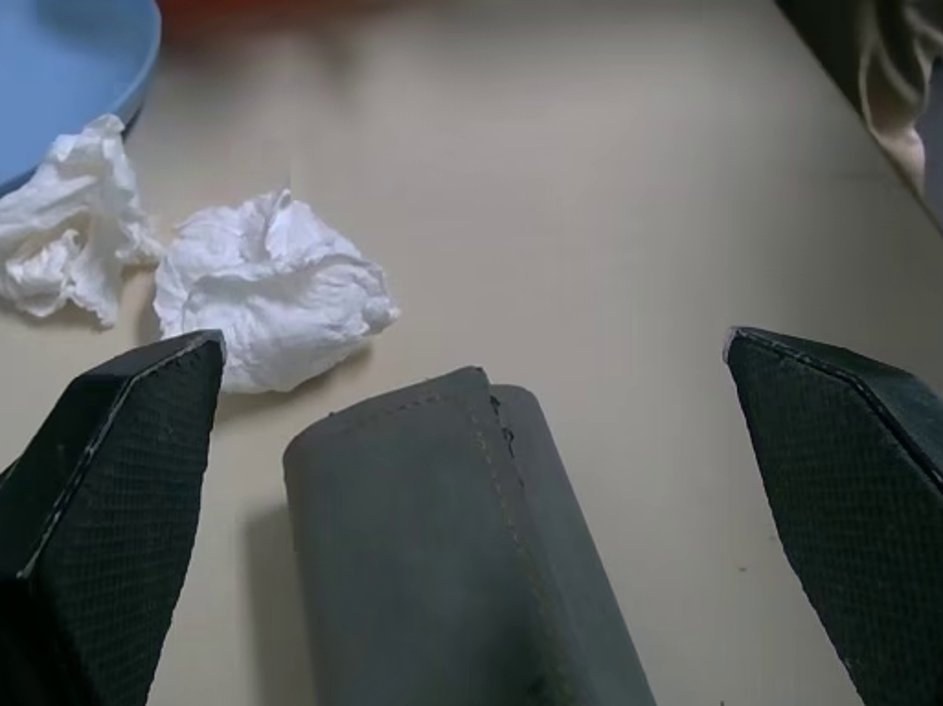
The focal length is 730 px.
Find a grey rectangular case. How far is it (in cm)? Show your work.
Position in the image: (454, 565)
Opposite edges: (301, 586), (594, 544)
Size in pixels = √((594 − 301)² + (586 − 544)²) = 296 px
Physical size ≈ 5.8 cm
Depth = focal length × physical size / size in pixels = 730 × 5.8 / 296 = 14.3 cm
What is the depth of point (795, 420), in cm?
8.4
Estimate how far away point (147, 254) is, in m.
0.228
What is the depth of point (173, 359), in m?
0.086
